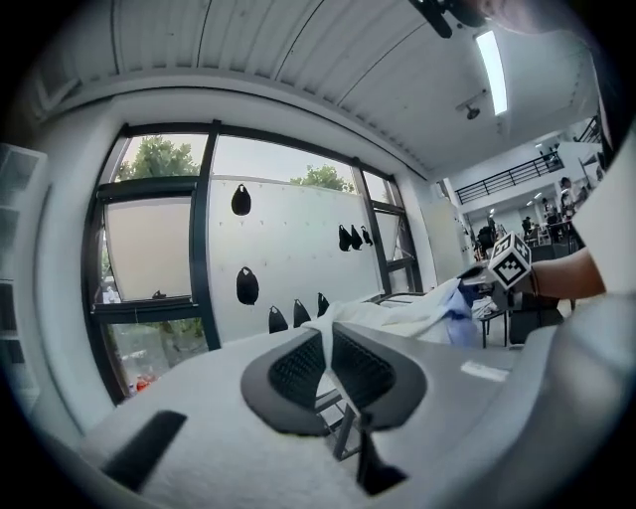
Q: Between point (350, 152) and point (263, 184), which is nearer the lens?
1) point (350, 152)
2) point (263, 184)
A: 2
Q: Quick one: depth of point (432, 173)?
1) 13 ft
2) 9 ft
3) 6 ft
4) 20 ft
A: 2
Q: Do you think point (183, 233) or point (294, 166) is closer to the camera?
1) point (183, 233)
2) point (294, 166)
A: 1
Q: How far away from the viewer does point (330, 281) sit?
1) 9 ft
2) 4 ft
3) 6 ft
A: 2
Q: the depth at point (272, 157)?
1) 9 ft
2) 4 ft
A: 2
